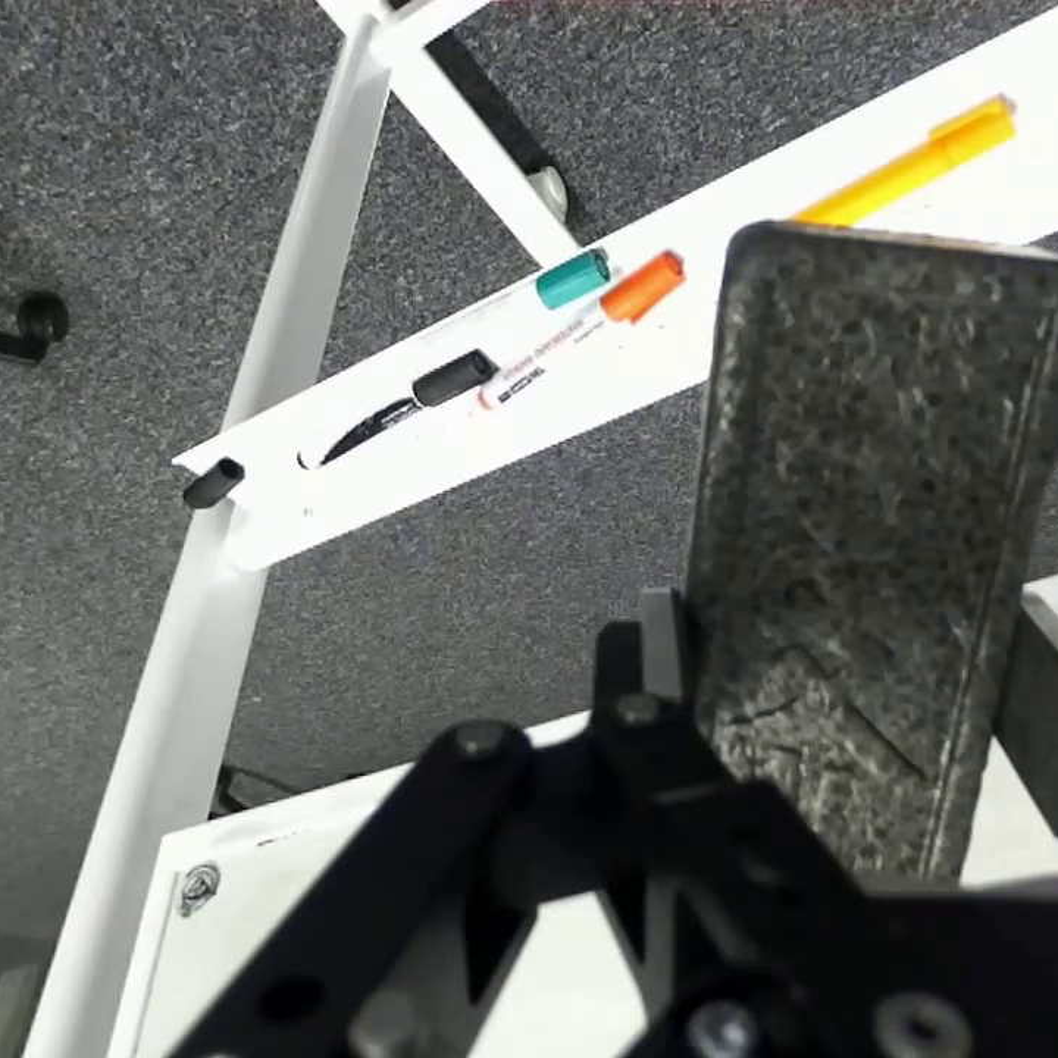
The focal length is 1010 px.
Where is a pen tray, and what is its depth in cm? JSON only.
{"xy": [376, 479], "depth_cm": 59.9}
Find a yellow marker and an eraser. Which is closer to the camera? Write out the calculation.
Yellow marker: at (913, 163), depth ~ 44.8 cm
Eraser: at (873, 484), depth ~ 15.2 cm
Compare the depths: 15.2 < 44.8
Closer to the camera: eraser
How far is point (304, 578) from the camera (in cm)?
210.1
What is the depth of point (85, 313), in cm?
152.1
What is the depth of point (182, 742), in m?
0.598
